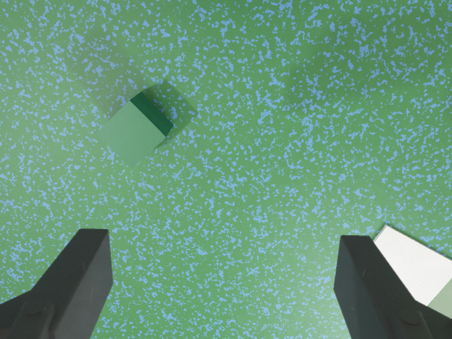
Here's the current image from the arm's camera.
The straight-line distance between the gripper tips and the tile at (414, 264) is 0.184 meters.
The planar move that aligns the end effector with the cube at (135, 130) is 0.048 meters left and 0.016 meters up.
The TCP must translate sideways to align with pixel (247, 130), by 0.012 meters right.
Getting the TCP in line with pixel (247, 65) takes 0.011 meters right and 0.047 meters up.
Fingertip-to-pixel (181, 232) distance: 0.139 meters.
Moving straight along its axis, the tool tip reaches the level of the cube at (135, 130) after 0.098 meters.
